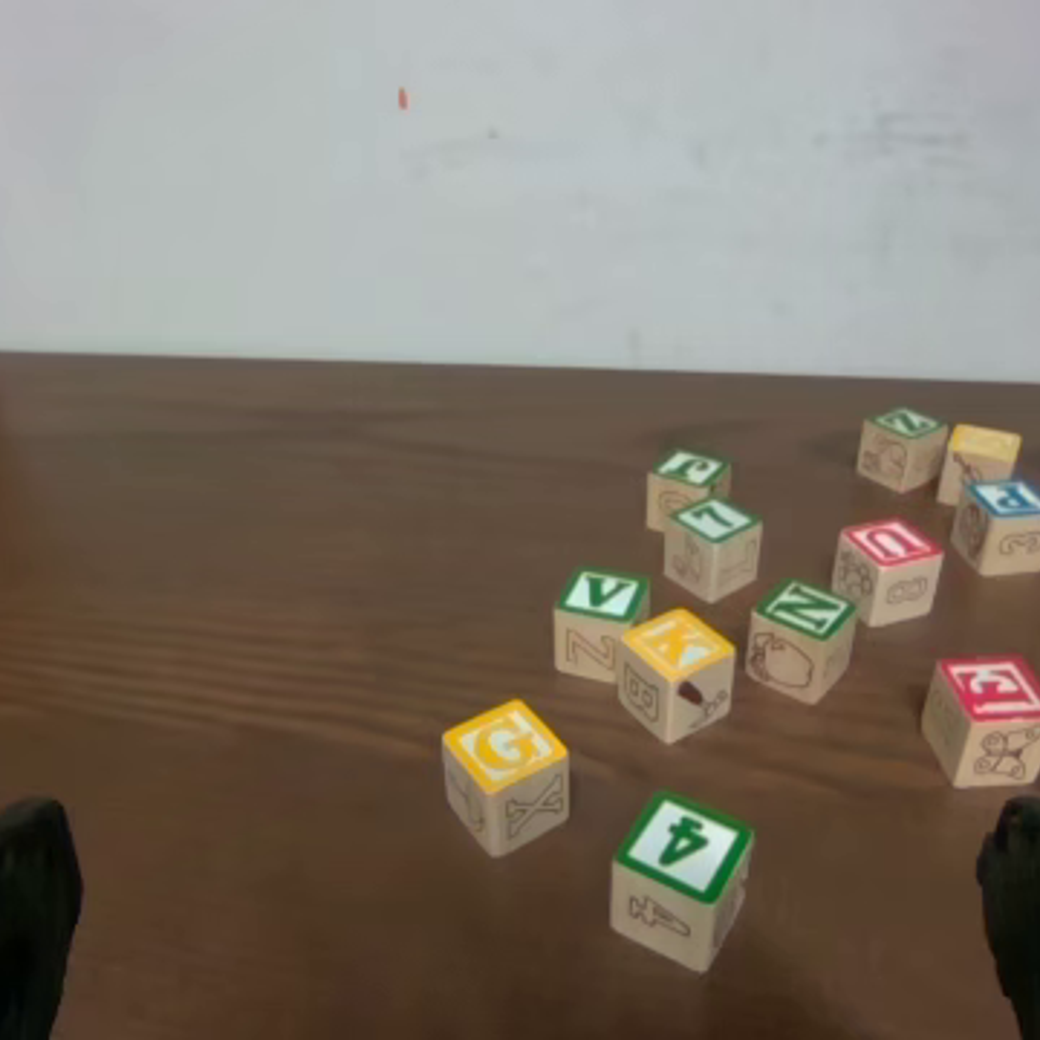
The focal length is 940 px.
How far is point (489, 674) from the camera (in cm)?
36.5
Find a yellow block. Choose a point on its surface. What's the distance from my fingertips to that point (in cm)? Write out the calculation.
Where the fingertips would meet: at (510, 853), depth: about 9.5 cm
Yellow block: at (504, 746), depth: about 29.0 cm
Ahead = object depth - fingertip depth = 29.0 - 9.5 = 19.5 cm
Right of the fingertips: about -0.4 cm
Down from the fingertips: about 3.6 cm
Straight-line distance = sqrt(ahead^2 + right^2 + down^2) = sqrt(19.5^2 + (-0.4)^2 + 3.6^2) = 19.8 cm
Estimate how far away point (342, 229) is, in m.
0.61
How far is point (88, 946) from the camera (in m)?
0.27
